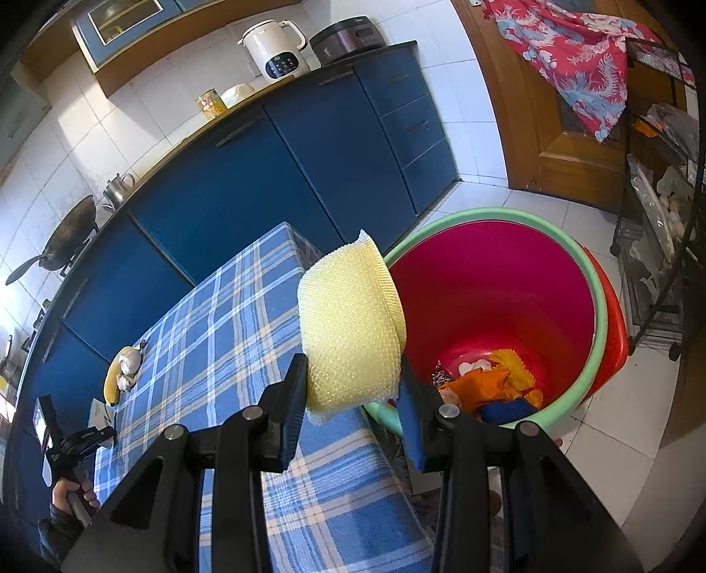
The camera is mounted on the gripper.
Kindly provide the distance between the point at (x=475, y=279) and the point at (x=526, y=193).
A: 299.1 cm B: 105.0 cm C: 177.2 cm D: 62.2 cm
B: 105.0 cm
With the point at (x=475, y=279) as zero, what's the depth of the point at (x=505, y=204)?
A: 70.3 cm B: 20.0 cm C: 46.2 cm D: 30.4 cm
A: 70.3 cm
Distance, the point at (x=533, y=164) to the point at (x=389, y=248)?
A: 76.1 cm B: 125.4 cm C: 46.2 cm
A: 76.1 cm
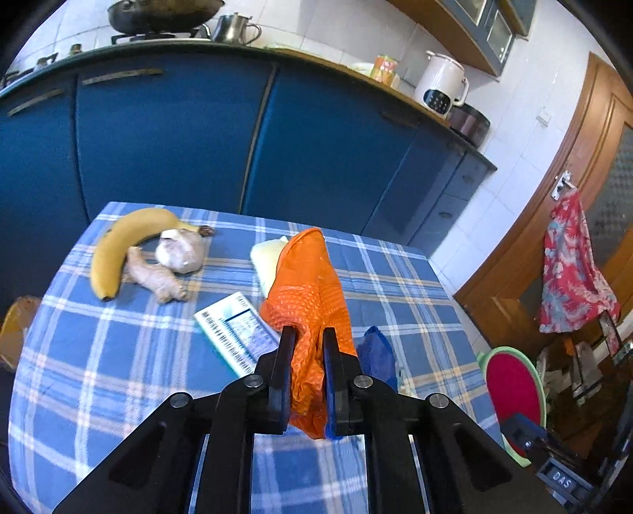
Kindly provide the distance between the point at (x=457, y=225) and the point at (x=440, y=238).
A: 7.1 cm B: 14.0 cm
B: 14.0 cm
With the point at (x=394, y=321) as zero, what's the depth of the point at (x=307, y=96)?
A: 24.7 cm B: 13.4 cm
B: 13.4 cm
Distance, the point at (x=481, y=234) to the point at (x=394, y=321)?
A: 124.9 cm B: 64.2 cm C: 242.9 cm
A: 124.9 cm
